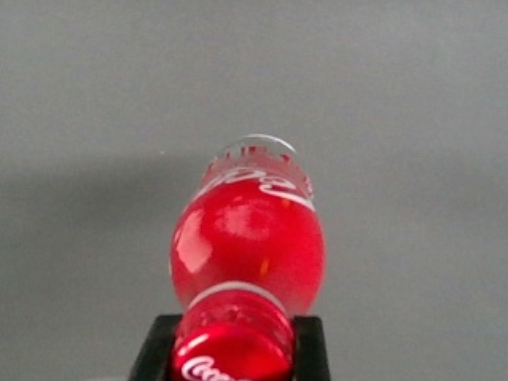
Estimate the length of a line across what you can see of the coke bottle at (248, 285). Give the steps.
Actual size ≈ 4.5 cm
Opposite edges: (173, 284), (318, 286)
Apparent size = √((318 − 173)² + (286 − 284)²) = 145 px
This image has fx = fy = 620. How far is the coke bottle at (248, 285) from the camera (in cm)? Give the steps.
Distance = focal length × actual size ÷ apparent size = 620 × 4.5 ÷ 145 = 19.2 cm
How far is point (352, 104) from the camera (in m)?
0.510
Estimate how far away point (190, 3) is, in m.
0.487
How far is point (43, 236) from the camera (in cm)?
51.2
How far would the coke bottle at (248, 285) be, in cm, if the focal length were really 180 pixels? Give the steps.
Distance = focal length × actual size ÷ apparent size = 180 × 4.5 ÷ 145 = 5.6 cm
